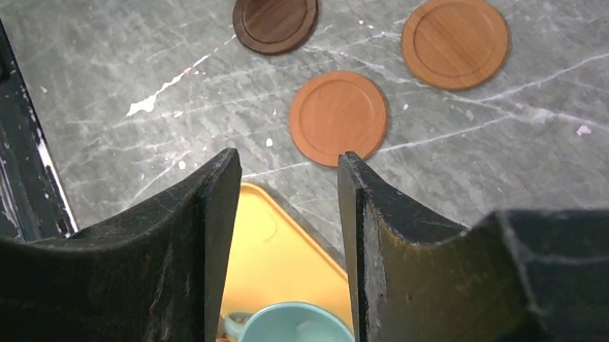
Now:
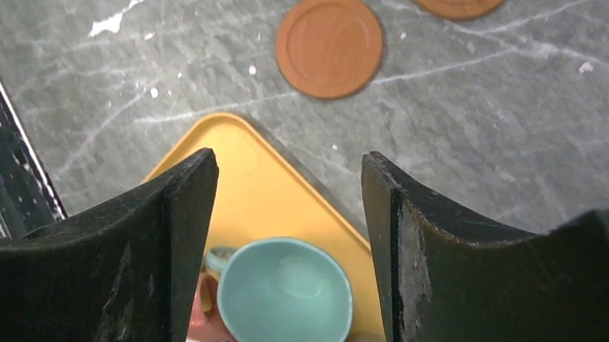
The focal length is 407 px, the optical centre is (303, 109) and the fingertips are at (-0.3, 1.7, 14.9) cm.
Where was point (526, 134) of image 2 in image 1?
[531, 197]
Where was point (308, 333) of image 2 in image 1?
out of view
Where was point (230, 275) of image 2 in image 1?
[247, 339]
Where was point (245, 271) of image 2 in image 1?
[261, 335]
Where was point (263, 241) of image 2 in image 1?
[278, 305]
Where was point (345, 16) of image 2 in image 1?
[351, 91]
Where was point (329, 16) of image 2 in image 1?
[337, 92]
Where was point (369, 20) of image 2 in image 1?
[373, 93]
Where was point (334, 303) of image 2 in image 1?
out of view
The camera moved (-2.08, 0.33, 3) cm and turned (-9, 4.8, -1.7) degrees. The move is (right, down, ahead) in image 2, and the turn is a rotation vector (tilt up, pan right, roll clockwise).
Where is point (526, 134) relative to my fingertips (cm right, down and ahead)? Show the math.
Same point in image 1: (531, 197)
Lens distortion: small
With the camera's turn undone = (531, 197) rotated by (9, -4.8, 1.7) degrees = (482, 135)
Disparity in x = 482 − 526 = -44 px
Pixels from centre = 482 − 303 = 179 px
Depth = (focal length × move right − pixels from centre × move ahead) ÷ disparity = (407 × (-2.08) − 179 × 3) ÷ (-44) = (-846.56 − 537) ÷ (-44) = -1383.56 ÷ (-44) = 31.4 cm
Right of the camera ≈ 17.4 cm
Down from the camera ≈ 2.0 cm
From the fingertips = (right, down, depth) − fingertips = (17.4, 2.0, 31.4) − (-0.3, 1.7, 14.9) = (17.7, 0.3, 16.5) cm
Between the fingers? no
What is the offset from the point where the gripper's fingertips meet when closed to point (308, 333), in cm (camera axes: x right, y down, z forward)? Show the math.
Same point in image 1: out of view, so can't triangulate
Depth ≈ 29.4 cm
Right of the camera ≈ 0.3 cm
Down from the camera ≈ 16.4 cm
From the fingertips = (right, down, depth) − fingertips = (0.3, 16.4, 29.4) − (-0.3, 1.7, 14.9) = (0.6, 14.7, 14.5) cm
Between the fingers? no
